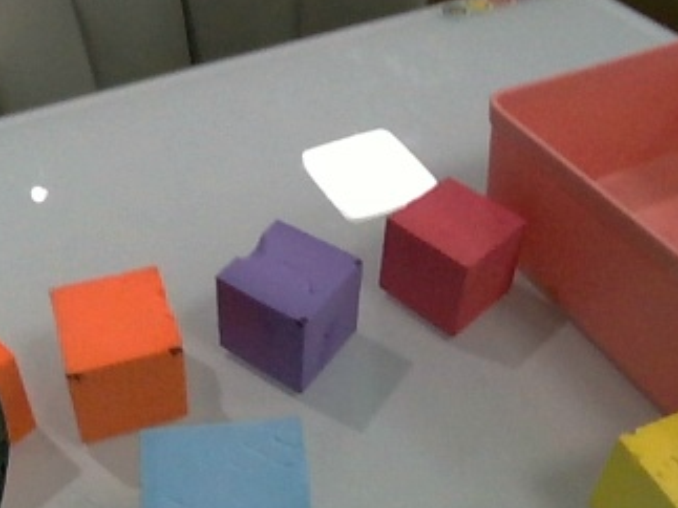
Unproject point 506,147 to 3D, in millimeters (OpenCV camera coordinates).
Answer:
(101, -65, 517)

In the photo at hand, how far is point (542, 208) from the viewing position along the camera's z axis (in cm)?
51.0

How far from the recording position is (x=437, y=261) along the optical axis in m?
0.487

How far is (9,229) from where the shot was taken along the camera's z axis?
55.5cm

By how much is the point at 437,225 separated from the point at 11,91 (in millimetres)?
451

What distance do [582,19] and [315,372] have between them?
52.3 cm

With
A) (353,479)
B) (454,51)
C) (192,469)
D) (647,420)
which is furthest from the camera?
(454,51)

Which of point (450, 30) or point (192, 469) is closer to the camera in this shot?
point (192, 469)

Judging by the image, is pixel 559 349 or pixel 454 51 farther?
pixel 454 51

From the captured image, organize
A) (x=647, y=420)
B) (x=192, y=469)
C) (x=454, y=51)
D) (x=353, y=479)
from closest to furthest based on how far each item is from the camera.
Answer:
1. (x=192, y=469)
2. (x=353, y=479)
3. (x=647, y=420)
4. (x=454, y=51)

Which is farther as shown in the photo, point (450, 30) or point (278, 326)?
point (450, 30)

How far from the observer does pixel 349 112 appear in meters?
0.689

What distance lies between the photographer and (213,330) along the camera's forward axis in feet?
1.651

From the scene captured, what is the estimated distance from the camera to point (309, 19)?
917 millimetres

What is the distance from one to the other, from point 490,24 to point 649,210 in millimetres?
293

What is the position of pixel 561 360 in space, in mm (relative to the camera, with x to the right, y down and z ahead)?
(129, 61, 511)

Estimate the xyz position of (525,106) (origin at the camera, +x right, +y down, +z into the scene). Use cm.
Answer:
(11.7, -9.4, 53.8)

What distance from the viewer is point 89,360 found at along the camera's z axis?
0.402 meters

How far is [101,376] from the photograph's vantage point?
1.326 feet

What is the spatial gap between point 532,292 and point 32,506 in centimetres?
32.2

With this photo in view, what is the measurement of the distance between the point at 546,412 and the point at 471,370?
0.152 feet

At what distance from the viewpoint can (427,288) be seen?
504mm

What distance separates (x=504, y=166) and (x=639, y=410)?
15.9 centimetres
